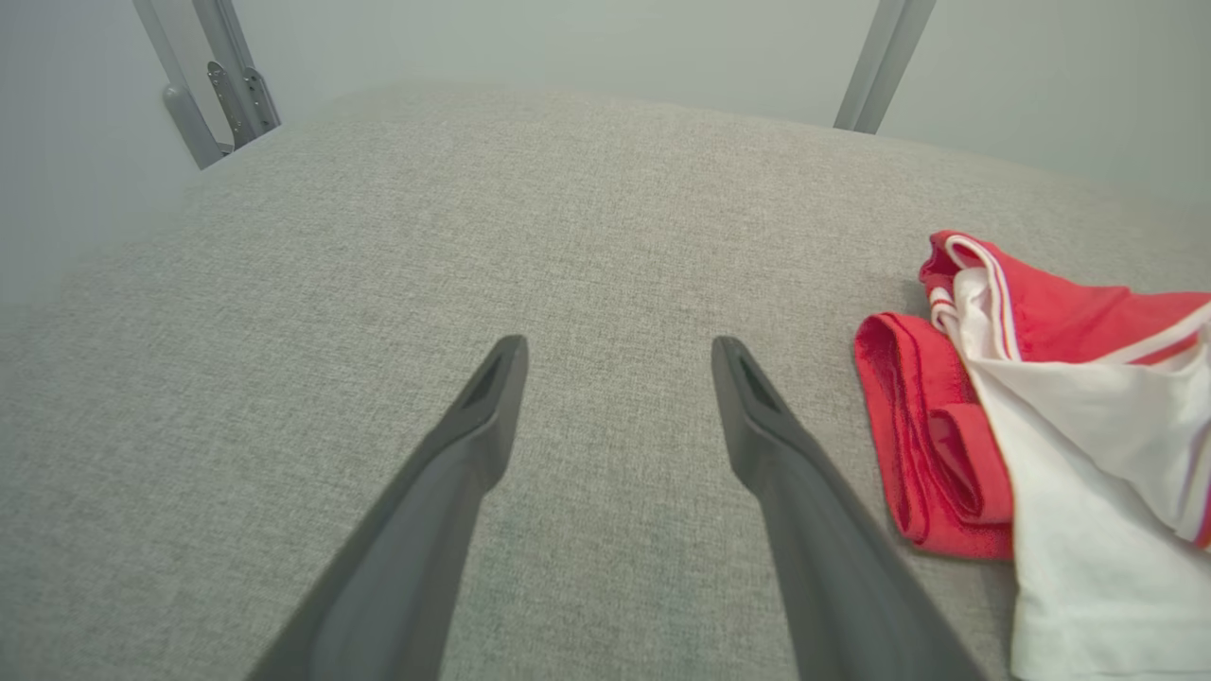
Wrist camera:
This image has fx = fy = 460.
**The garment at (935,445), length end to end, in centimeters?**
8.5 cm

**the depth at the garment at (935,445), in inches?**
5.8 in

